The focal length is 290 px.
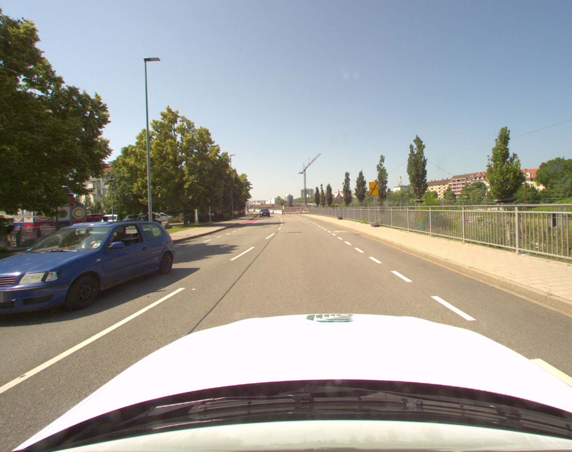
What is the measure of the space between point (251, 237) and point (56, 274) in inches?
446

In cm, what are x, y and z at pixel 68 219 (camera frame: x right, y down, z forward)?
(-1781, -63, 2683)

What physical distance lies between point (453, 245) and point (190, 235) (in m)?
14.4

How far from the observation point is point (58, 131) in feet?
34.5

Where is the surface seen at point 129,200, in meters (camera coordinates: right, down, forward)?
(-17.95, -3.09, 36.59)

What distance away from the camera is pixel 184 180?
2735 centimetres

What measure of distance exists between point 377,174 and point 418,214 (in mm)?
10544

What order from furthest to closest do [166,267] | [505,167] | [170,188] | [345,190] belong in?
[345,190], [170,188], [505,167], [166,267]

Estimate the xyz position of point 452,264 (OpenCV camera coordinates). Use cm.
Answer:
(410, 94, 662)

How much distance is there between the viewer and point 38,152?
35.1ft

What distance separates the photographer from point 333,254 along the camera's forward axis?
30.1 feet

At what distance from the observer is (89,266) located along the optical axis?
5449 millimetres

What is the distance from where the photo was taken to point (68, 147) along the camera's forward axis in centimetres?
1050

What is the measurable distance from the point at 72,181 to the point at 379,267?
1393 cm

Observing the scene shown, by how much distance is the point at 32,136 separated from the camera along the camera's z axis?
10062mm

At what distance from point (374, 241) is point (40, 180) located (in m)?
12.5

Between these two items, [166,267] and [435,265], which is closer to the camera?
[435,265]

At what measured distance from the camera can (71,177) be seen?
15521mm

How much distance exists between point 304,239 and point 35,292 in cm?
988

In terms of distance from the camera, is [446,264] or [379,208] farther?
[379,208]

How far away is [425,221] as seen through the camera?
1236 centimetres

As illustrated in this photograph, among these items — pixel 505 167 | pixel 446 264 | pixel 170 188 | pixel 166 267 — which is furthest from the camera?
pixel 170 188

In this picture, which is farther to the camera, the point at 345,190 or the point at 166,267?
the point at 345,190
